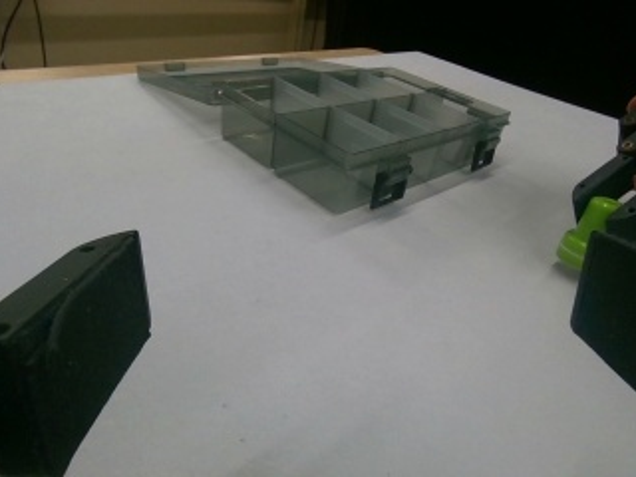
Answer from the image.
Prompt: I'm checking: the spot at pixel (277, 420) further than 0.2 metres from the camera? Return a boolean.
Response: False

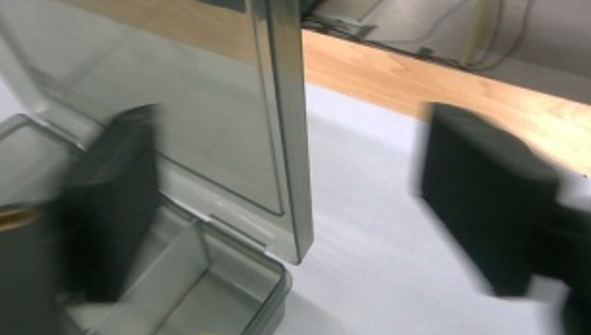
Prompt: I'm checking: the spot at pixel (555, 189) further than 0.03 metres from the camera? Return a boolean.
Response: True

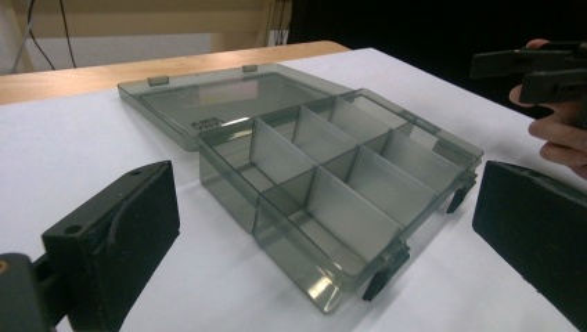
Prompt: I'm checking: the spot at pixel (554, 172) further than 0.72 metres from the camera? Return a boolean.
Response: False

